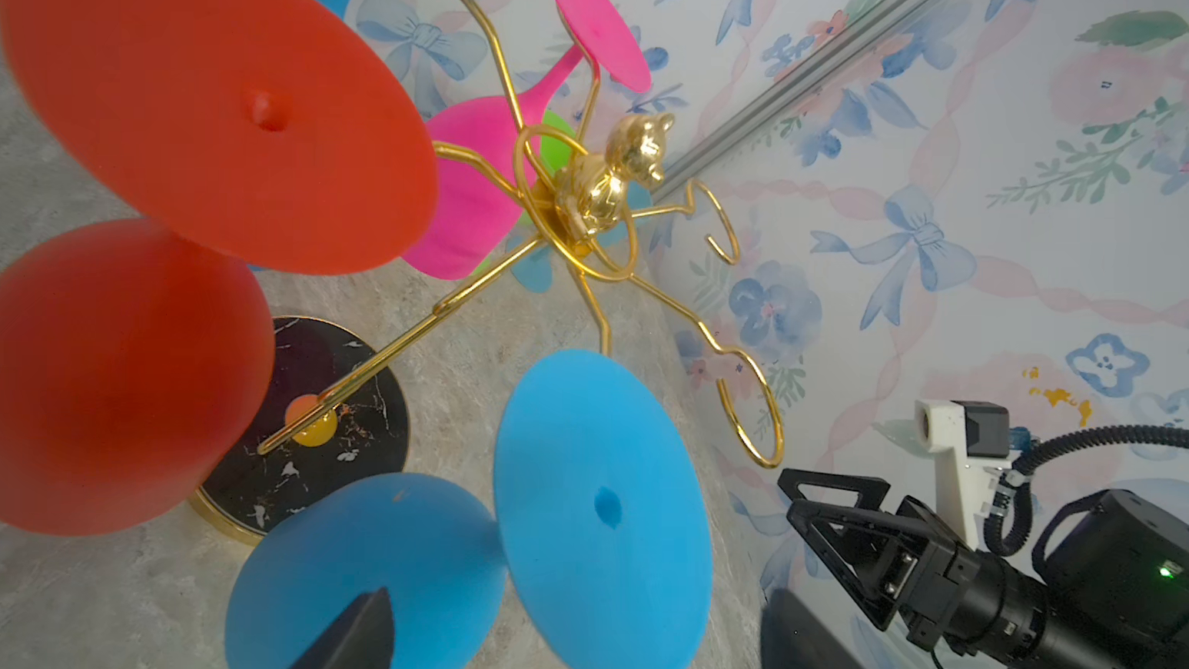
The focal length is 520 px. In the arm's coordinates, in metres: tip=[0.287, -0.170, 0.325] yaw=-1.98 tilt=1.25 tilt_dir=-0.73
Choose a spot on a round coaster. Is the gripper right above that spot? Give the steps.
Round coaster: pixel (600, 510)
Spot straight below the gripper: (548, 627)
Error right in the image ≈ 0.024 m
Error up in the image ≈ 0.028 m
Image right, in the arm's axes = (cos(yaw), sin(yaw)) = (cos(-1.98), sin(-1.98)) = (-0.398, -0.917)
Image up, in the arm's axes = (-sin(yaw), cos(yaw)) = (0.917, -0.398)
Move = error right × image right + error up × image up = 0.024 × (-0.398, -0.917) + 0.028 × (0.917, -0.398) = (0.016, -0.033) m
Goal = tip + move = (0.287, -0.170) + (0.016, -0.033) = (0.303, -0.203) m
Distance to move = √(0.016² + (-0.033)²) = 0.037 m
Lined up (within 0.02 m)? 0.037 ≥ 0.02, so no
